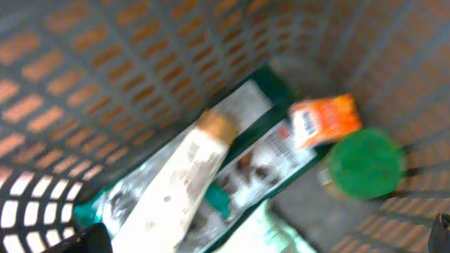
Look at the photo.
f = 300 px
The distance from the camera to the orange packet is 0.343 meters.
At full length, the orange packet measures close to 0.076 meters.
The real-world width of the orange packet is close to 0.050 meters.
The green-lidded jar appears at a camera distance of 0.286 meters.
